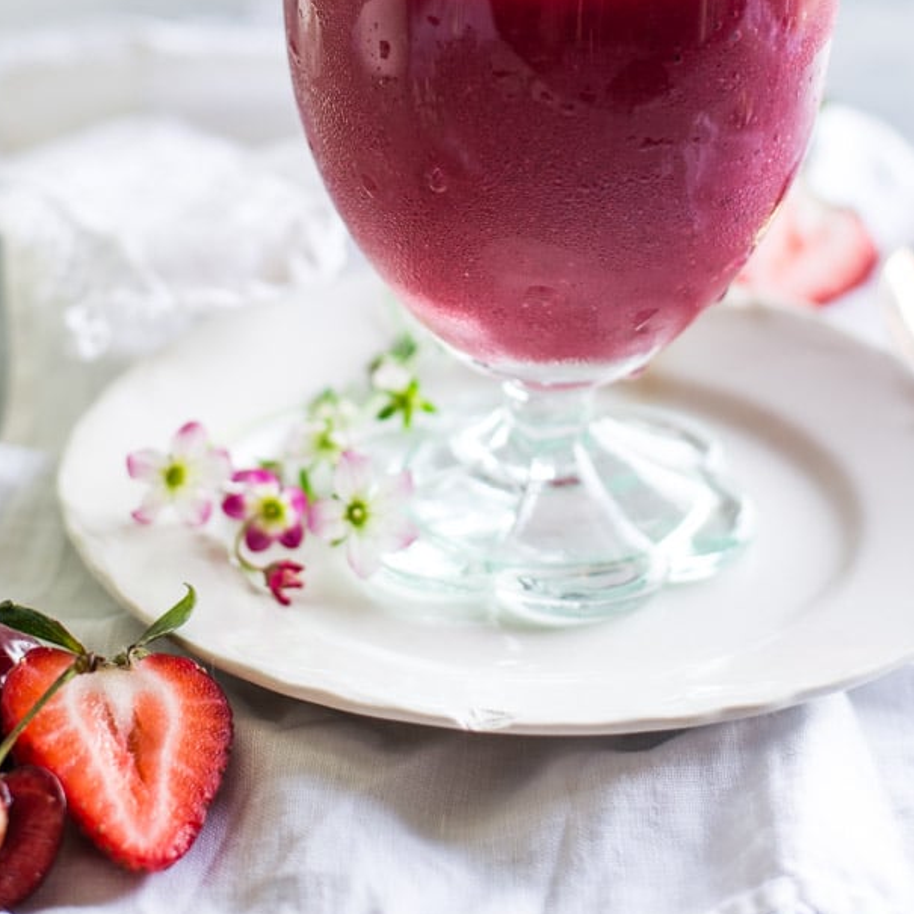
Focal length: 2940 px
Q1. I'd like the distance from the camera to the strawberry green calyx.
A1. ~41.7 cm

